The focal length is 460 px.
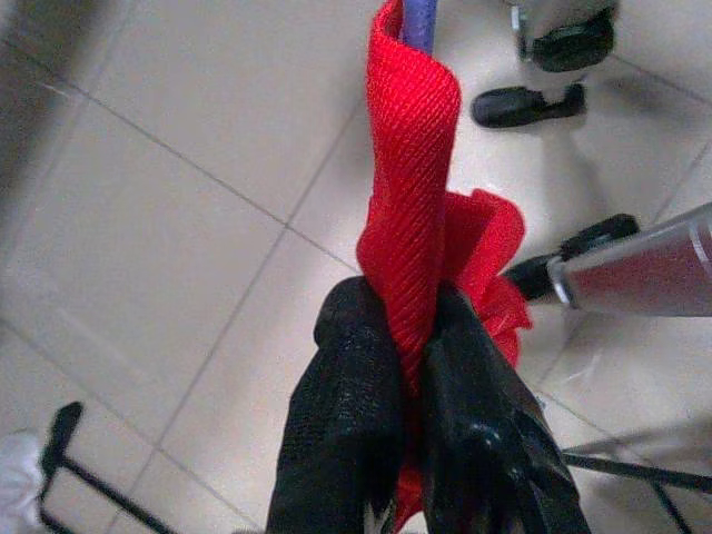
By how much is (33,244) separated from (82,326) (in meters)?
0.221

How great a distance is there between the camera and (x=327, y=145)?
0.877 metres

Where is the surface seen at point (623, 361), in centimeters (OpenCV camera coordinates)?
(46.2, 16.1, 76.8)

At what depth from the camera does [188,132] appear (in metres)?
0.932

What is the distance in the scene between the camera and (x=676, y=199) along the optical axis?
2.437ft

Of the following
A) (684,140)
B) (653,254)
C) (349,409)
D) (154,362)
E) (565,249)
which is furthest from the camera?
(154,362)

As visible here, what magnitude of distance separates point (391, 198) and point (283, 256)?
0.850 meters

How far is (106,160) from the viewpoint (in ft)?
3.173

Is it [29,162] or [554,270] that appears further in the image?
[29,162]

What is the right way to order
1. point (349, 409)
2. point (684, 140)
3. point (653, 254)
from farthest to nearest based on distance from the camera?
point (684, 140) → point (653, 254) → point (349, 409)

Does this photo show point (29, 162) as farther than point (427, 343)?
Yes

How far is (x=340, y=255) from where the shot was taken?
878mm

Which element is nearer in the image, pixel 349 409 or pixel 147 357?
pixel 349 409

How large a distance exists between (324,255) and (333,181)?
0.145 metres

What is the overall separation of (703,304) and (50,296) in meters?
1.155

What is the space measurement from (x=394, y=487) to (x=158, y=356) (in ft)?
3.273

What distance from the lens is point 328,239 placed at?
882mm

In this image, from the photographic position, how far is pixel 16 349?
101.7 cm

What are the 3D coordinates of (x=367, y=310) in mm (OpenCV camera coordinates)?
(2, 7, 70)

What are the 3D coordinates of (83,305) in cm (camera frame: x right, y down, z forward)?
(-60.0, 8.2, 98.1)

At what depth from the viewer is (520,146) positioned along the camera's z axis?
2.563 ft

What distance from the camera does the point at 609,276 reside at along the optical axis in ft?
1.380

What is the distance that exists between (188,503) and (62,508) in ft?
0.977
